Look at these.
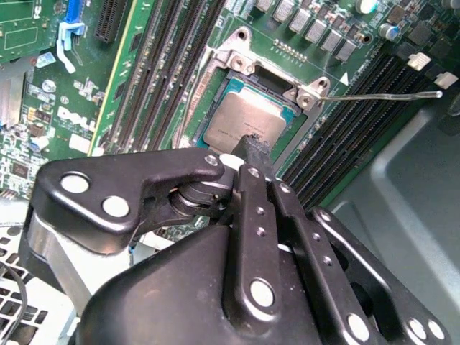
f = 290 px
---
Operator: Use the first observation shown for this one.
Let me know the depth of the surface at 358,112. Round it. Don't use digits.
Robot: Eighteen centimetres
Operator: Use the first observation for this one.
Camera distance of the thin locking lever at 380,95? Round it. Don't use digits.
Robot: Thirteen centimetres
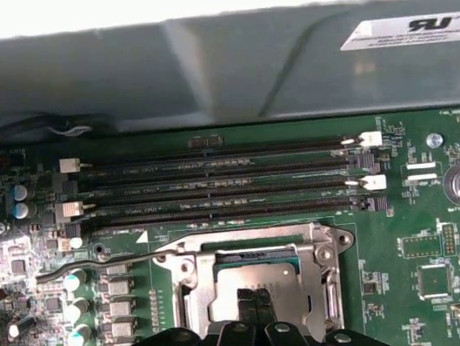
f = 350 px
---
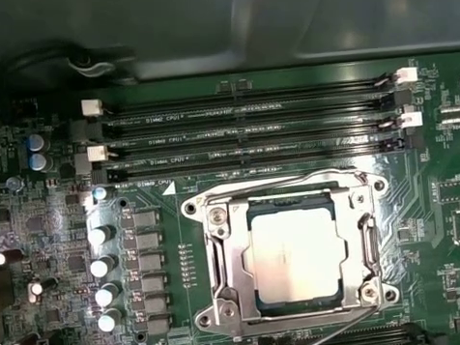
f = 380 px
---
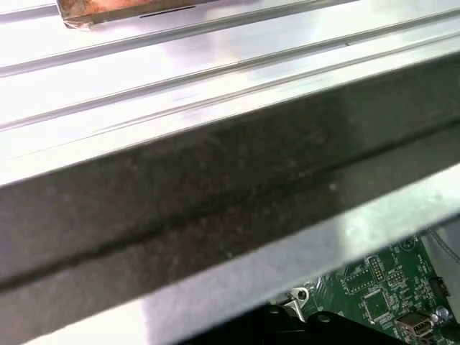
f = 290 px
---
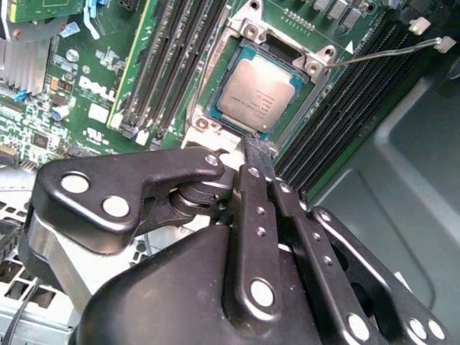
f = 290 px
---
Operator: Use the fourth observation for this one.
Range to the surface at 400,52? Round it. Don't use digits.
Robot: Twenty-five centimetres
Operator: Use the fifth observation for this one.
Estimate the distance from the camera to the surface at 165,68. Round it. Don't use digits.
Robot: Nineteen centimetres
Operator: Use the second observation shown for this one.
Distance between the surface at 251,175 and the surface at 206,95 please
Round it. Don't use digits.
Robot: Seven centimetres
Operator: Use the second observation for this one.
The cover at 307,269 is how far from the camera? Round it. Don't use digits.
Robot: Seventeen centimetres
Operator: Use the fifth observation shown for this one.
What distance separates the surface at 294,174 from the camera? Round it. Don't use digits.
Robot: Twenty-three centimetres
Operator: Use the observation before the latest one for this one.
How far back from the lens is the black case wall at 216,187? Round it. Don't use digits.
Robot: Three centimetres
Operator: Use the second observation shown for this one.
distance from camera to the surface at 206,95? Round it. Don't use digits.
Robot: Twelve centimetres
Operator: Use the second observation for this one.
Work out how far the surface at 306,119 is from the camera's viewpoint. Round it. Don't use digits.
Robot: Eighteen centimetres
